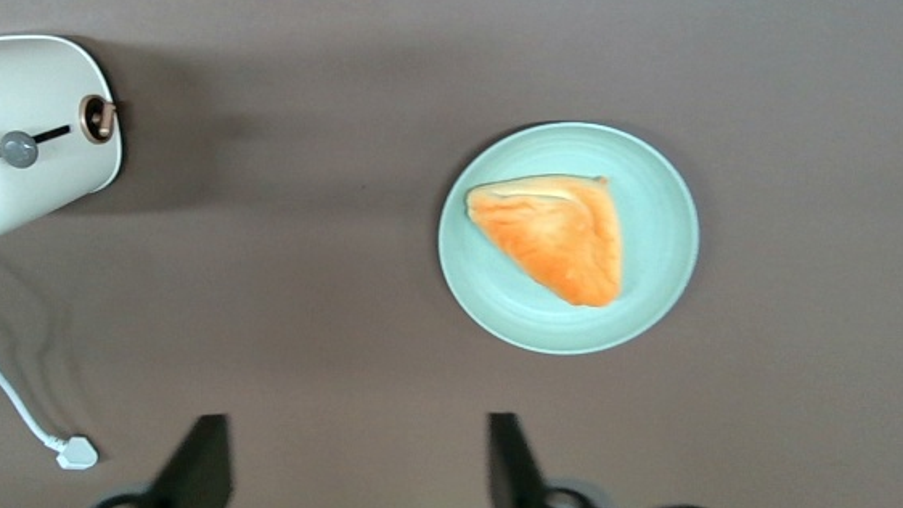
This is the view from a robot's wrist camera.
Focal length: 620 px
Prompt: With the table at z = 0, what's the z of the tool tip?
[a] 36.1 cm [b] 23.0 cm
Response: [a] 36.1 cm

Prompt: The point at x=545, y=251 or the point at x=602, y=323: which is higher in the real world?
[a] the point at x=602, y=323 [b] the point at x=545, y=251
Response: [b] the point at x=545, y=251

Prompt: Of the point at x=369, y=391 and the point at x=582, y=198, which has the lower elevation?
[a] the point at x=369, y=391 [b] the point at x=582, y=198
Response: [a] the point at x=369, y=391

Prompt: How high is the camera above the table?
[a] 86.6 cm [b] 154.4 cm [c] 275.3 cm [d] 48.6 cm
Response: [d] 48.6 cm

